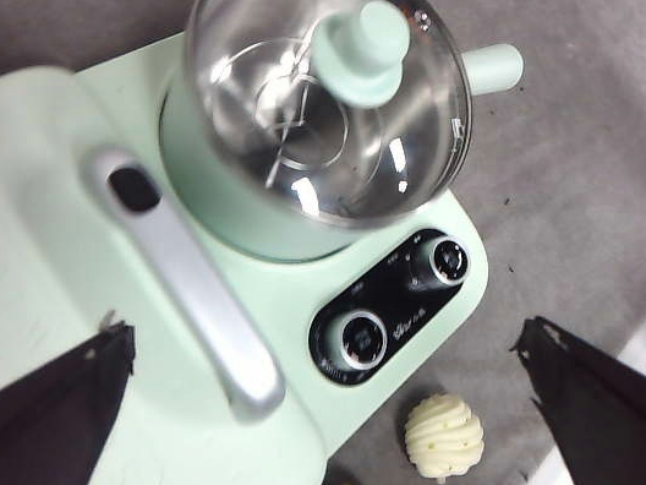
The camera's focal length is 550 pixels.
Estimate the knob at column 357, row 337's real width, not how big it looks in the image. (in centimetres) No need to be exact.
~4 centimeters
